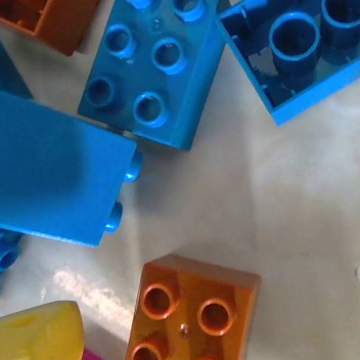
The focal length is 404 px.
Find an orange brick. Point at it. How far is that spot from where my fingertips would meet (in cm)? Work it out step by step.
Where the fingertips would meet: at (232, 321), depth ≈ 9.3 cm
Orange brick: at (194, 328), depth ≈ 10.8 cm
Ahead = object depth − fingertip depth = 10.8 − 9.3 = 1.5 cm
Right of the fingertips ≈ -1.0 cm
Down from the fingertips ≈ 0.7 cm
Distance = √(ahead² + right² + down²) = √(1.5² + (-1.0)² + 0.7²) = 1.9 cm
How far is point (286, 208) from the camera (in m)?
0.125
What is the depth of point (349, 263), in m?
0.121
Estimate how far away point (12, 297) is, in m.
0.142
